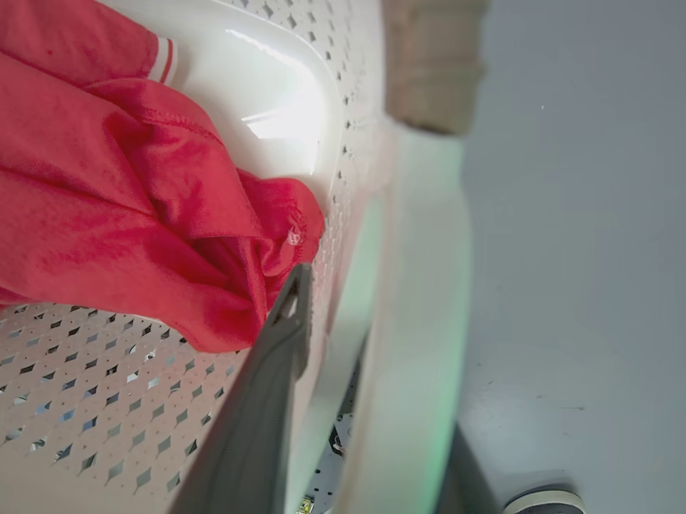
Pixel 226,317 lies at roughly 184 millimeters from the camera.
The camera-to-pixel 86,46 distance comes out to 164 millimeters.
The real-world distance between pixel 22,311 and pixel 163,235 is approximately 99 millimeters.
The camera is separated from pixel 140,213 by 163 millimeters.
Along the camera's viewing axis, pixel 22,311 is 182 millimeters out.
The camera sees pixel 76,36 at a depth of 160 millimeters.
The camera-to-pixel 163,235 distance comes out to 168 millimeters.
